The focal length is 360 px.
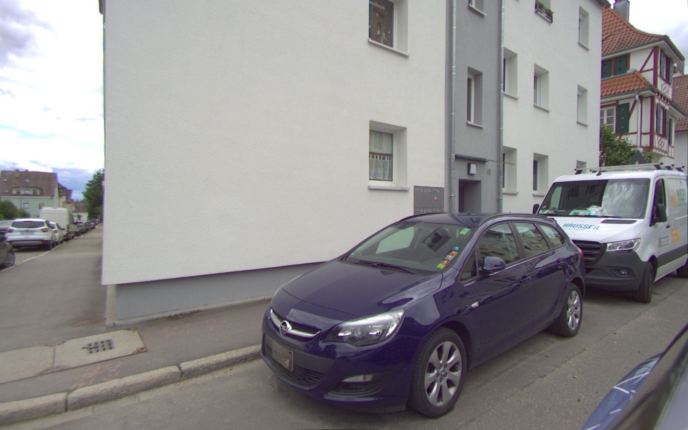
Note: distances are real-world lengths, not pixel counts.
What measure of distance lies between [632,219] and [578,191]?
2.16 m

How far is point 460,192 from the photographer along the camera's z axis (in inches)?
393

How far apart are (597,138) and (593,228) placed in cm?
1066

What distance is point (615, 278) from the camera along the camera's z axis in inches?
222

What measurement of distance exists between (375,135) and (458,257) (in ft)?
11.6

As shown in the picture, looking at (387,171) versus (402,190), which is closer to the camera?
(402,190)

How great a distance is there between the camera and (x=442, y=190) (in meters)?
8.26

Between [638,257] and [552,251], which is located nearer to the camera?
[552,251]

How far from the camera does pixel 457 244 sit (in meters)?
3.33

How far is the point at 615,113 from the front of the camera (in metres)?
20.2

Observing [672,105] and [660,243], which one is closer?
[660,243]

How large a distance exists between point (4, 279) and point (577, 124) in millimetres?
17954

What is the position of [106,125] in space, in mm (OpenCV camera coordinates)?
(-2833, -999, 4338)

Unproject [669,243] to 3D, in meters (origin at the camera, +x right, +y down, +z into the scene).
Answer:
(6.01, 0.56, 6.47)

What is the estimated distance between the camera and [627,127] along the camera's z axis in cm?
1961

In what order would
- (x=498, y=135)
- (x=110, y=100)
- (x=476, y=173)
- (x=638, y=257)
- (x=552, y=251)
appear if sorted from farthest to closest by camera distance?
(x=498, y=135), (x=476, y=173), (x=638, y=257), (x=110, y=100), (x=552, y=251)

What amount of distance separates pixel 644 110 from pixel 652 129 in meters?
1.15

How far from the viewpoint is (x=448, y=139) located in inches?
331

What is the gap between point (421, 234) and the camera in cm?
484

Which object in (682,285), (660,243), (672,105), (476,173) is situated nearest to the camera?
(660,243)

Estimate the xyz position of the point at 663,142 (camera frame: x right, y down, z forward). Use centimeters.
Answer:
(1808, -370, 1988)

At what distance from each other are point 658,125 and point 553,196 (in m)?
17.5

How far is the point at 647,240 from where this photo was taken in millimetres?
5745
